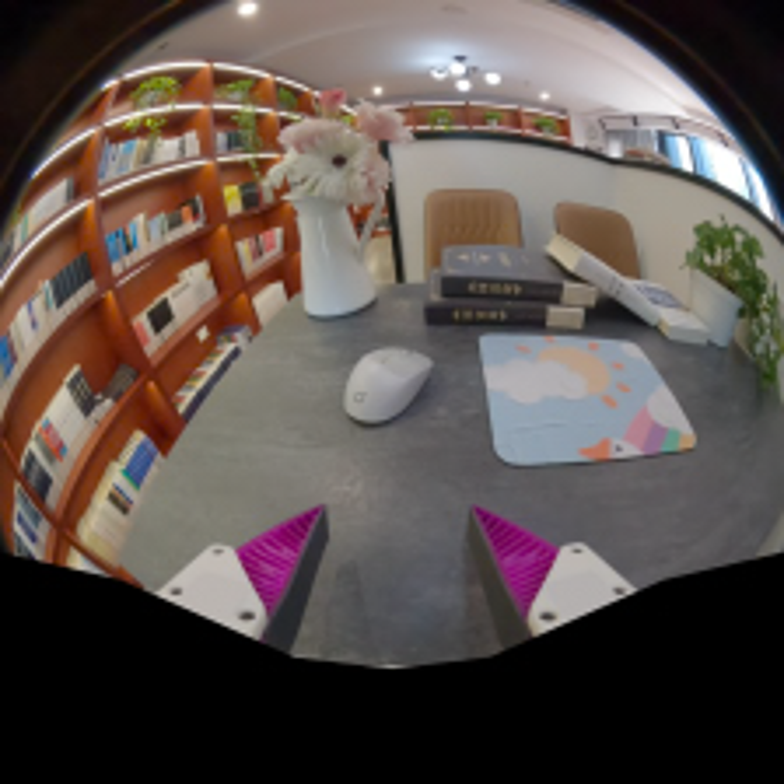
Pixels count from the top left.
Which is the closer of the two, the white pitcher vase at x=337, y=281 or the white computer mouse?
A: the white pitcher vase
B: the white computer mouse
B

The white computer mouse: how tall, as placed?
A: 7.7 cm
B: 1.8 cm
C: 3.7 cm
C

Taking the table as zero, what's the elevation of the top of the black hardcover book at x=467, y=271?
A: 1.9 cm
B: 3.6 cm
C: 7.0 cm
C

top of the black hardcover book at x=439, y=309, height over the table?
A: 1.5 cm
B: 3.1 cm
B

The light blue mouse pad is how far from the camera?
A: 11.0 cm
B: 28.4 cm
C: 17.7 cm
B

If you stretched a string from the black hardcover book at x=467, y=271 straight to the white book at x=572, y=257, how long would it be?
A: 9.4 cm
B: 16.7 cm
B

